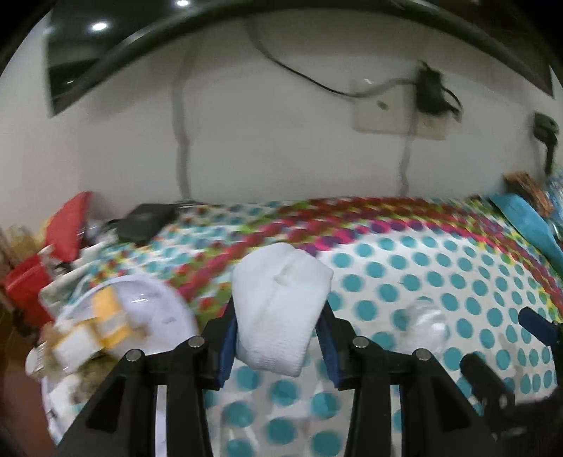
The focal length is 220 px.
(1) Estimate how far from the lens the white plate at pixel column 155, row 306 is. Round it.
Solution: 22 cm
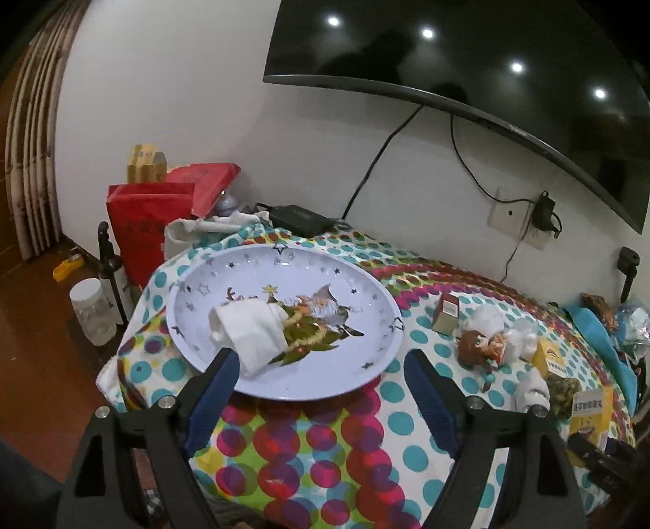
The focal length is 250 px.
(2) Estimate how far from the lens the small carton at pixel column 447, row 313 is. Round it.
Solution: 28 cm
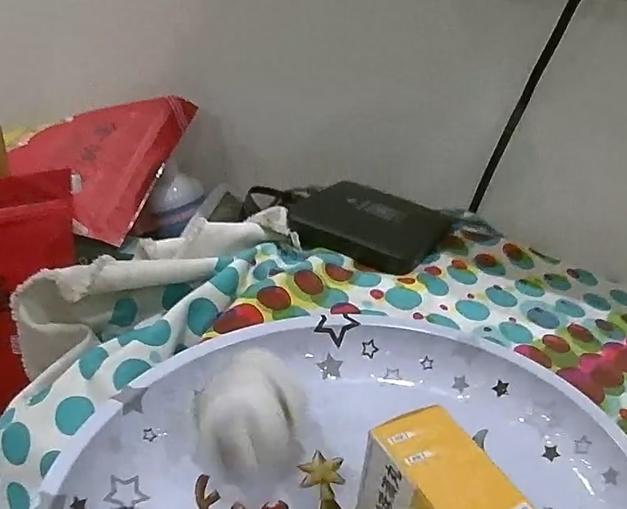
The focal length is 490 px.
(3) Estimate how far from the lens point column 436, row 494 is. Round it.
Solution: 13 cm
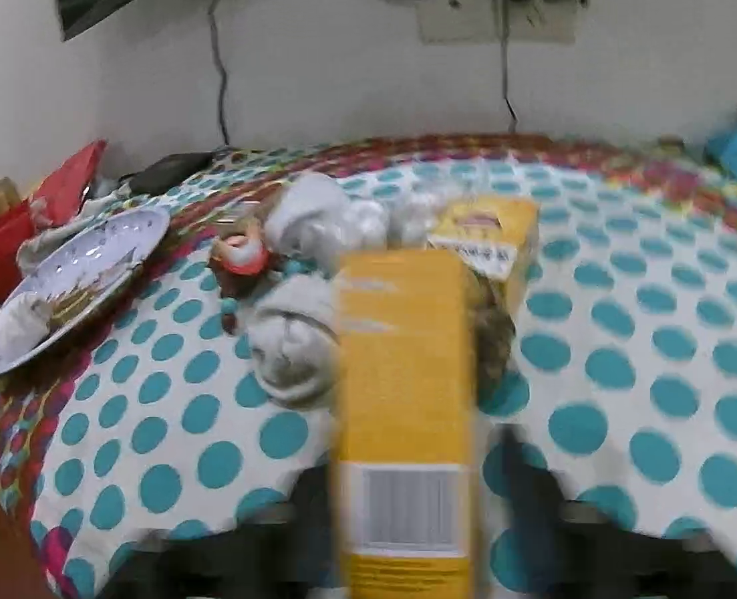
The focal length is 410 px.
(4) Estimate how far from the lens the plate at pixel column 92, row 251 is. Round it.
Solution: 42 cm
